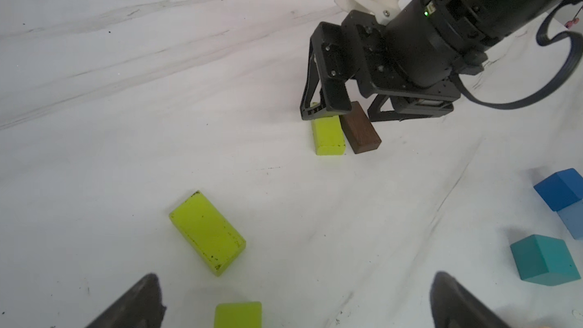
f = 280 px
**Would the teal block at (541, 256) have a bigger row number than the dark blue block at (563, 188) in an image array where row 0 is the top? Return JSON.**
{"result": "yes"}

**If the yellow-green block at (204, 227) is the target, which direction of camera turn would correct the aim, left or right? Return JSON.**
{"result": "left"}

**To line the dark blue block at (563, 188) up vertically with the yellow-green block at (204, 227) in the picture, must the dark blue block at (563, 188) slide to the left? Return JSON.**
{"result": "yes"}

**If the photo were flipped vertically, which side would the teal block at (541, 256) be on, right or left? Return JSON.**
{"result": "right"}

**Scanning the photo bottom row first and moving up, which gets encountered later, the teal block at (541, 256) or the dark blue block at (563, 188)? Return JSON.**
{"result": "the dark blue block"}

